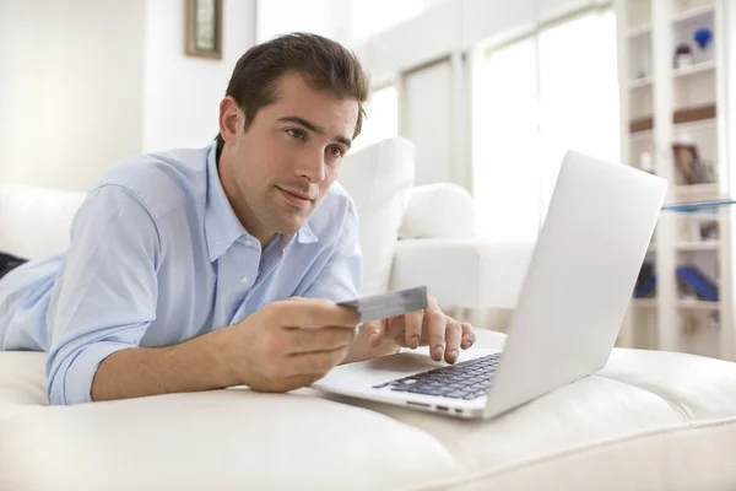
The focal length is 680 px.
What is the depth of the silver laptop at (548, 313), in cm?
72.5
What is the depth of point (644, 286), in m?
4.488
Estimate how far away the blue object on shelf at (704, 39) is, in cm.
414.1
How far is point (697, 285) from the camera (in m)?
4.277
